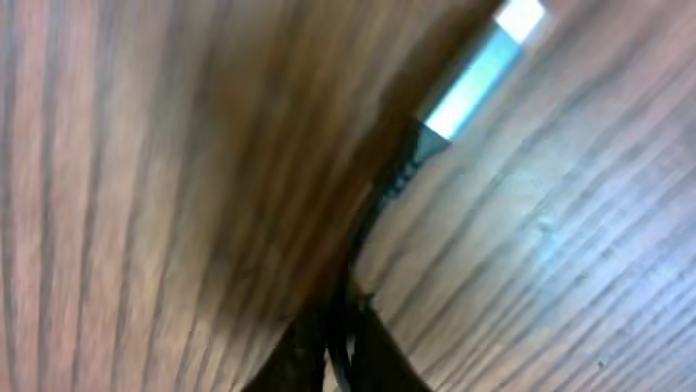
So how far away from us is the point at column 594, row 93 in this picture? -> About 7.0 cm.
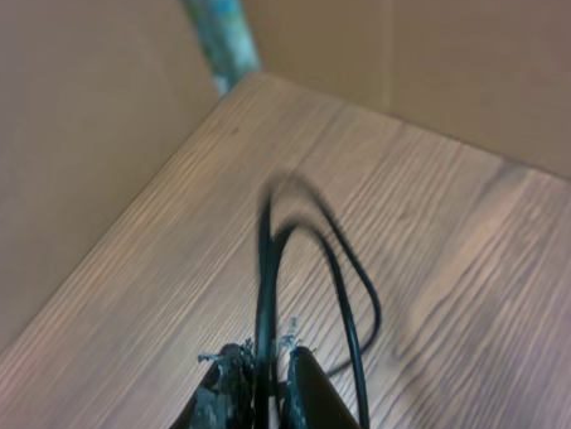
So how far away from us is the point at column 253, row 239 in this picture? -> About 48.3 cm.
